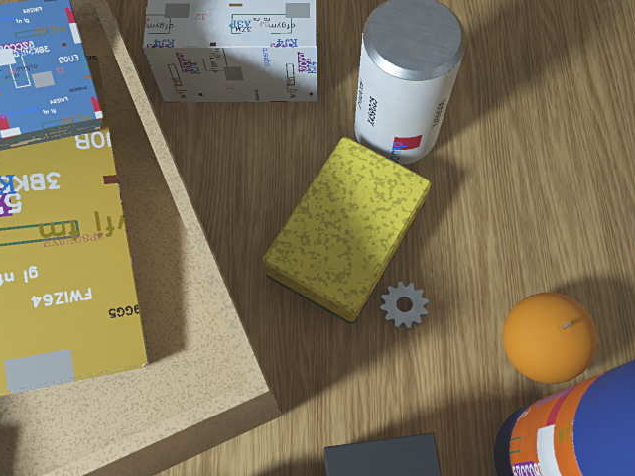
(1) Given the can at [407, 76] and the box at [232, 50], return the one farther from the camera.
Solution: the box
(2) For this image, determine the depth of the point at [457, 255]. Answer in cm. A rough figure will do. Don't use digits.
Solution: forty-nine centimetres
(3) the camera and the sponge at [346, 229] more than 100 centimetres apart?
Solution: no
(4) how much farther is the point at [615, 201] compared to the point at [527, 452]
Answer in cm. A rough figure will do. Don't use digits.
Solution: fourteen centimetres
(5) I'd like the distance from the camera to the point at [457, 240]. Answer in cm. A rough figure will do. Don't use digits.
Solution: fifty centimetres
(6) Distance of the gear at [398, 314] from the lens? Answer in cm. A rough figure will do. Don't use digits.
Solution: forty-seven centimetres
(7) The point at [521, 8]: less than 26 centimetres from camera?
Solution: no
